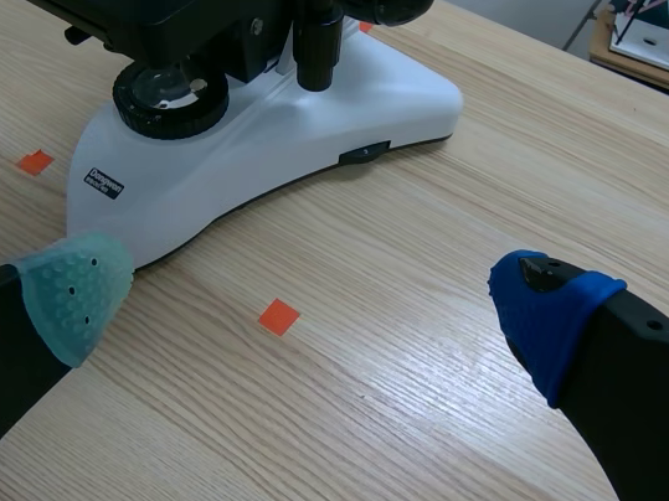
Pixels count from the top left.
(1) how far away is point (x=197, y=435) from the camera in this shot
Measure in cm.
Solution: The estimated depth of point (x=197, y=435) from the camera is 26.3 centimetres.
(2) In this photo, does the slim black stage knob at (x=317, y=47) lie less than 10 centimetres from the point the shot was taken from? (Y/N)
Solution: N
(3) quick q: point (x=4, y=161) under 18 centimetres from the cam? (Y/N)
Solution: N
